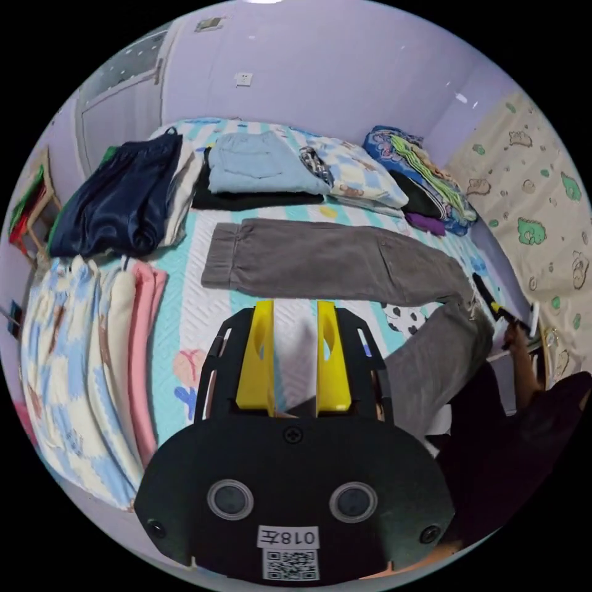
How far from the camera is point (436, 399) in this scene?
0.365 metres

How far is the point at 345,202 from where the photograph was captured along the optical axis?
0.626 metres

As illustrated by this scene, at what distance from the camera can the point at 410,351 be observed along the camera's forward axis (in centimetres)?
38.6

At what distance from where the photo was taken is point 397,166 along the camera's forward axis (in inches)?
42.41

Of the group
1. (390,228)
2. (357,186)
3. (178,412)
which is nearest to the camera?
(178,412)

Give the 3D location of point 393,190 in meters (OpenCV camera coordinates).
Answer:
(0.430, -0.498, 0.618)

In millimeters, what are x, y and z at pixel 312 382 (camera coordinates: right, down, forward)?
(29, 156, 311)

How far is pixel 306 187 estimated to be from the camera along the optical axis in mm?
503

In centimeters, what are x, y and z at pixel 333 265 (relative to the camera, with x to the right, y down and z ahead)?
(9.0, -8.9, 42.8)

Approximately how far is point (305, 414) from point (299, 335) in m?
0.155

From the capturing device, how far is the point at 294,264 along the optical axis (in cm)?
39.7

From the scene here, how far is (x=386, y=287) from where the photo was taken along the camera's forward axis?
1.513 feet

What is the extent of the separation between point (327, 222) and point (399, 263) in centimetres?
28.3

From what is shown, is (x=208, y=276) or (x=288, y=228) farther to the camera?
(x=288, y=228)

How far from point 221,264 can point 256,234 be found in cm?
12.1

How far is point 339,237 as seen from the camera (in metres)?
0.477

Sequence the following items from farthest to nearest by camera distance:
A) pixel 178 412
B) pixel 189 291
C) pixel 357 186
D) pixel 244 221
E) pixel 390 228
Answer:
pixel 390 228
pixel 357 186
pixel 244 221
pixel 189 291
pixel 178 412

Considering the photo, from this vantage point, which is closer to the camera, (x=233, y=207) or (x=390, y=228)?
(x=233, y=207)

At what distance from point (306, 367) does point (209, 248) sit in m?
0.342

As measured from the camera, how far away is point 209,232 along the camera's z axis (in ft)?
1.289

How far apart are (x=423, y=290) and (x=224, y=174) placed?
73.1 cm

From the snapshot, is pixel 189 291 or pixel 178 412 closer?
pixel 178 412

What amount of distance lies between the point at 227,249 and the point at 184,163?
1.216 ft
